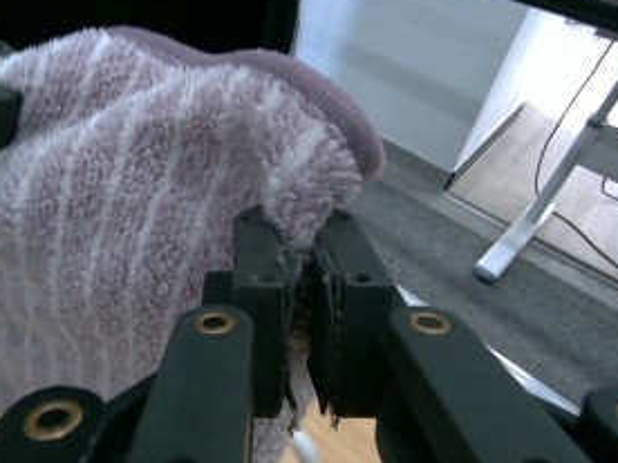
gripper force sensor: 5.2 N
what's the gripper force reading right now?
the gripper force reads 5.2 N.
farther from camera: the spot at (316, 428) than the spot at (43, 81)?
yes
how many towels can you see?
there's one towel.
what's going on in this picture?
a dark robot gripper is pinching a fluffy, pale purple striped towel, with a grey carpet and a white metal leg in the background.
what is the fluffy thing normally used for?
it's normally used for drying or wiping things.
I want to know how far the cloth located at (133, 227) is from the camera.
12.1 centimeters
